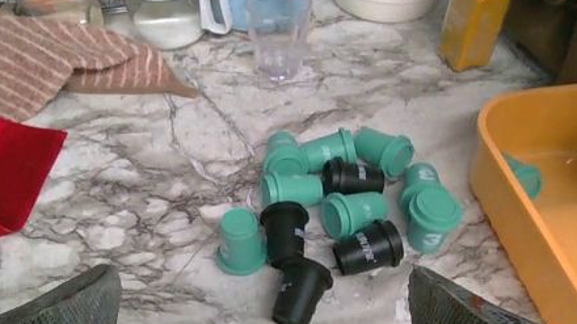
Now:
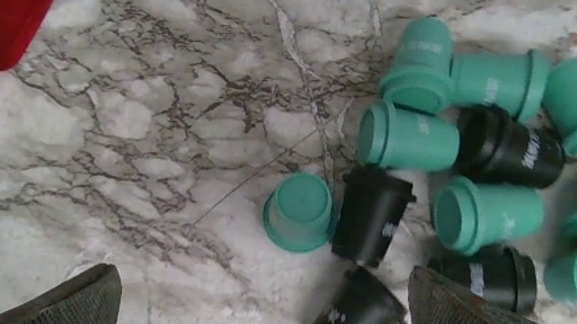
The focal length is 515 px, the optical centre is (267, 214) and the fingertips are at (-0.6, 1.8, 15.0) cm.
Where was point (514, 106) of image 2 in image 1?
[343, 157]
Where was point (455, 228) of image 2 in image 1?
[338, 223]
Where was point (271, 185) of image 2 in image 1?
[217, 244]
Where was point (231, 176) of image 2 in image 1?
[189, 249]
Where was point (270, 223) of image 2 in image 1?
[223, 256]
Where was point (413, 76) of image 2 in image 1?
[280, 153]
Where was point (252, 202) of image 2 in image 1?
[208, 259]
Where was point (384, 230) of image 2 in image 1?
[295, 232]
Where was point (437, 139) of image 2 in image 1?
[307, 182]
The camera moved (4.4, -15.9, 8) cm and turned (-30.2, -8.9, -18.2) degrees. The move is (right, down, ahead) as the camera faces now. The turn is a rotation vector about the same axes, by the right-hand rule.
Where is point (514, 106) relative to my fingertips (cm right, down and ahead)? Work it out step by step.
Same point in image 1: (343, 157)
Lens distortion: small
With the camera's turn undone = (343, 157) rotated by (30.2, 8.9, 18.2) degrees = (524, -119)
Shift in y = -119 - 106 = -225 px
Pixels from centre = -119 - 214 = -333 px
Depth = (focal length * move down - pixels from centre * move ahead) / shift = (515 * (-15.9) - (-333) * 8) / (-225) = (-8188.5 - (-2664)) / (-225) = -5524.5 / (-225) = 24.6 cm
Right of the camera = (x - centre x) * depth / focal length = (514 - 267) * 24.6 / 515 = 11.8 cm
Down from the camera = (y - centre y) * depth / focal length = (106 - 214) * 24.6 / 515 = -5.2 cm
Offset = (right, down, depth) - fingertips = (11.8, -5.2, 24.6) - (-0.6, 1.8, 15.0) = (12.4, -7.0, 9.6) cm
Between the fingers? no
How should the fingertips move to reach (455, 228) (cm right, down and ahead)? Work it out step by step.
Same point in image 1: (338, 223)
Lens distortion: small
With the camera's turn undone = (338, 223) rotated by (30.2, 8.9, 18.2) degrees = (479, -32)
Shift in y = -32 - 228 = -260 px
Pixels from centre = -32 - 214 = -246 px
Depth = (focal length * move down - pixels from centre * move ahead) / shift = (515 * (-15.9) - (-246) * 8) / (-260) = (-8188.5 - (-1968)) / (-260) = -6220.5 / (-260) = 23.9 cm
Right of the camera = (x - centre x) * depth / focal length = (455 - 267) * 23.9 / 515 = 8.7 cm
Down from the camera = (y - centre y) * depth / focal length = (228 - 214) * 23.9 / 515 = 0.6 cm
Offset = (right, down, depth) - fingertips = (8.7, 0.6, 23.9) - (-0.6, 1.8, 15.0) = (9.3, -1.2, 8.9) cm
Between the fingers? no
